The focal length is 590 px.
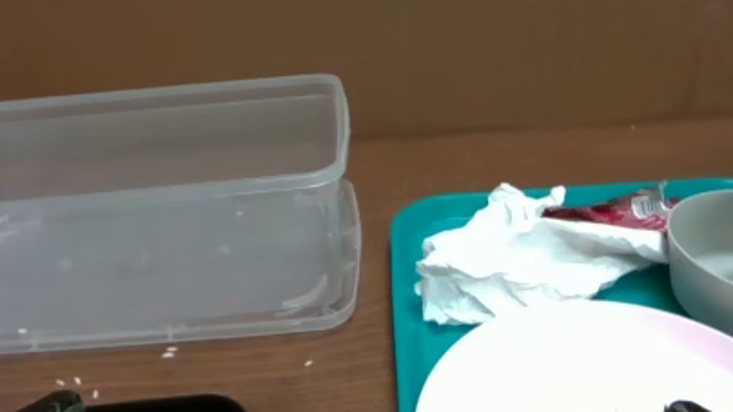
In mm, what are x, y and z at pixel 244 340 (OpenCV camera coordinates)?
(-75, 82, 361)

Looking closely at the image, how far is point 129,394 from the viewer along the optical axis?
0.33m

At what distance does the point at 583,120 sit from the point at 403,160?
200mm

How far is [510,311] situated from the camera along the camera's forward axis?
0.34 m

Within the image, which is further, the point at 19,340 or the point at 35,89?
the point at 35,89

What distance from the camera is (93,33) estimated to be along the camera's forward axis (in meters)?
0.58

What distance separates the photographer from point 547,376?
30.3 centimetres

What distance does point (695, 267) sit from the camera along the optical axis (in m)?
0.32

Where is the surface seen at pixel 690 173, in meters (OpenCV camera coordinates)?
(0.281, -0.028, 0.503)

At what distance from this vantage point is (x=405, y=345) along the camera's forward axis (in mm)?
330

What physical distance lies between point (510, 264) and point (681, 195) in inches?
7.35

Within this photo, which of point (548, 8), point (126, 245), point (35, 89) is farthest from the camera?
point (35, 89)

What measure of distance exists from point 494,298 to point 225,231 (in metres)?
0.16

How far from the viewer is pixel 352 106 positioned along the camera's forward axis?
60.8 cm

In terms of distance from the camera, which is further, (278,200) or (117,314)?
(117,314)

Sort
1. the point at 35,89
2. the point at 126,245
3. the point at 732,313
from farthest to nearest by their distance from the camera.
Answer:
1. the point at 35,89
2. the point at 126,245
3. the point at 732,313

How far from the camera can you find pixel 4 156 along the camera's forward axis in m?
0.48

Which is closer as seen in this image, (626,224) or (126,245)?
(126,245)

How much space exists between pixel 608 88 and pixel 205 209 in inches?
17.53

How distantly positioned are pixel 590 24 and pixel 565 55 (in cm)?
3.6

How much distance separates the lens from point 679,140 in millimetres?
563

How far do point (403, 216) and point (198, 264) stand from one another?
16.2cm

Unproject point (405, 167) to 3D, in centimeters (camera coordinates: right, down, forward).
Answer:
(3.7, -3.6, 55.8)
